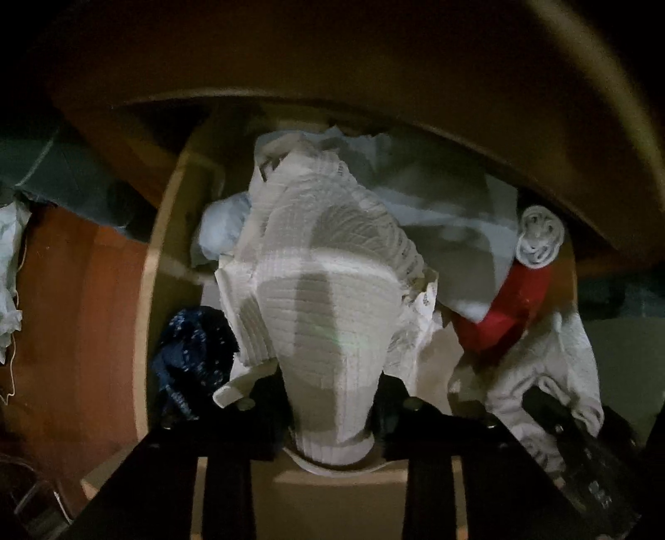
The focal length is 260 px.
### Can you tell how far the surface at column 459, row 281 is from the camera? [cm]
I'd estimate 15.3 cm.

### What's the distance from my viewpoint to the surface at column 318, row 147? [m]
Looks like 0.203 m.

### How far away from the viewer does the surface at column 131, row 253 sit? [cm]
I'd say 41.9 cm.

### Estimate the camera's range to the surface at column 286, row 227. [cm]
Its depth is about 10.4 cm.

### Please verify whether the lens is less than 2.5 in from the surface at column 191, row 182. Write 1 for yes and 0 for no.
0

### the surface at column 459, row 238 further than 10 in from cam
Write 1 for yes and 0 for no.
0

